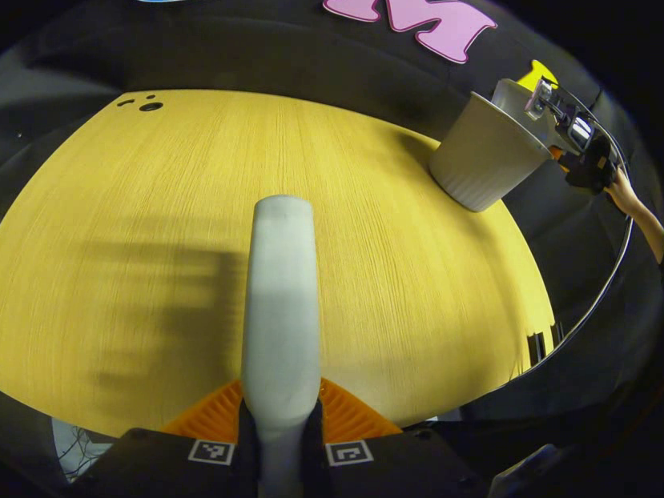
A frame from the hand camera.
What's the z-distance of the yellow wooden desktop at (102, 234) from the camera? In camera coordinates, the yellow wooden desktop at (102, 234) has a depth of 0.20 meters.
How far is the garbage bin from where the picture was taken? The estimated depth of the garbage bin from the camera is 0.40 meters.
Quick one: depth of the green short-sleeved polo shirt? No green short-sleeved polo shirt in view, so I can't say.
